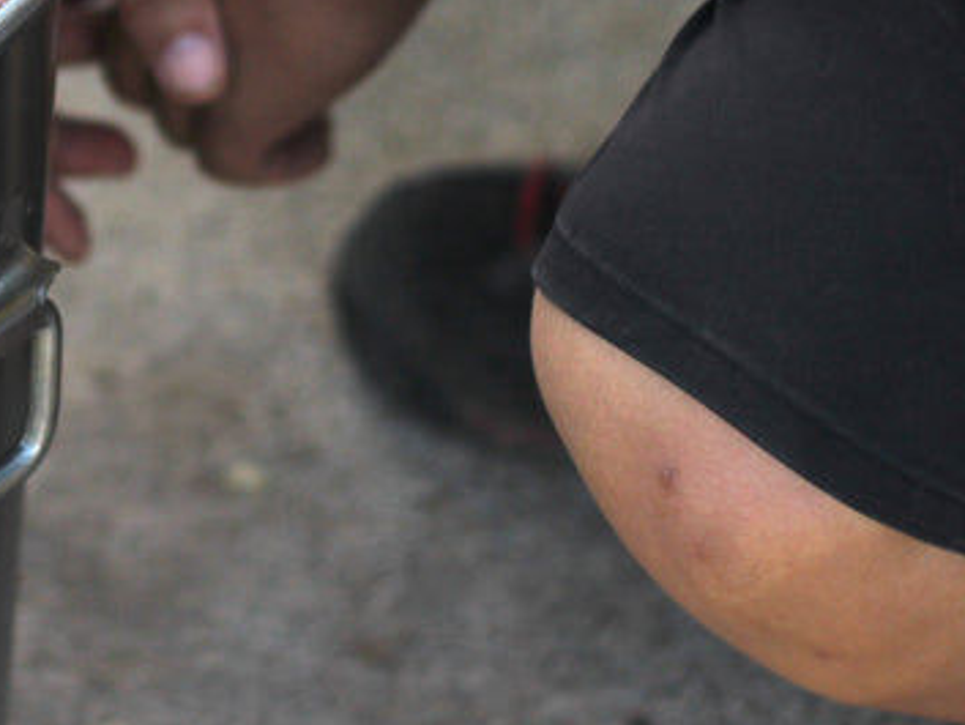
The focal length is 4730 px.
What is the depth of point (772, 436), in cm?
118.5
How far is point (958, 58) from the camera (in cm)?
120.1
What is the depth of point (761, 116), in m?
1.21
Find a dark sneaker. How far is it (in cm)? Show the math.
Position in the image: (452, 299)
Edges: (449, 170), (455, 433)
Span in pixels = sqrt((455 - 449)^2 + (433 - 170)^2) = 263 px
Physical span ≈ 8.8 cm
Depth = focal length * physical span / span in pixels = 4730 * 8.8 / 263 = 158.3 cm
